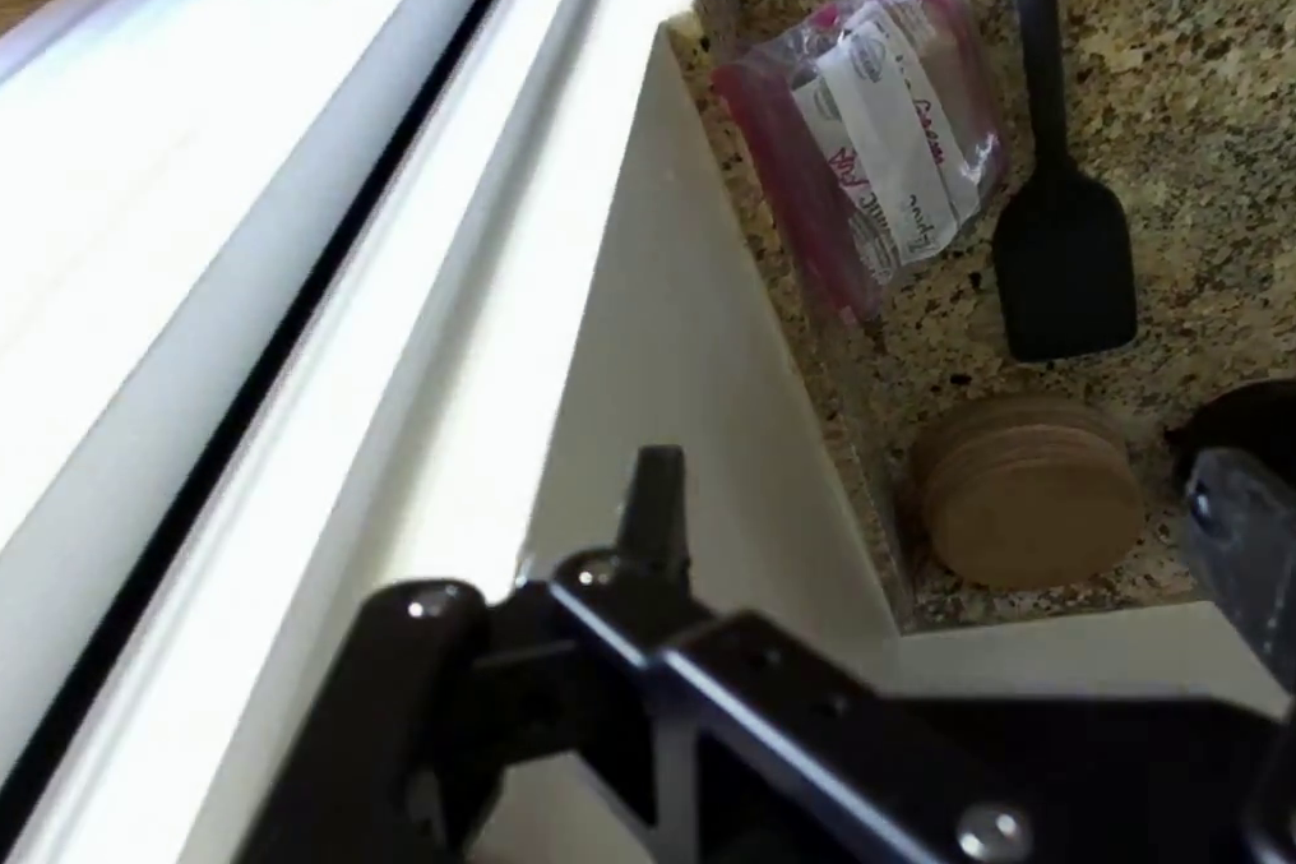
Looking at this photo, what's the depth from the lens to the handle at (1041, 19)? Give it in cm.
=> 55.2 centimeters.
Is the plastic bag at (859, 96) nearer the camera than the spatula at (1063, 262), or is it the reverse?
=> The plastic bag.
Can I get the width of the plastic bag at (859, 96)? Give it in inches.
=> 6.0 inches.
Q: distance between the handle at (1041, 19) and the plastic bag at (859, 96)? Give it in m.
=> 0.128 meters.
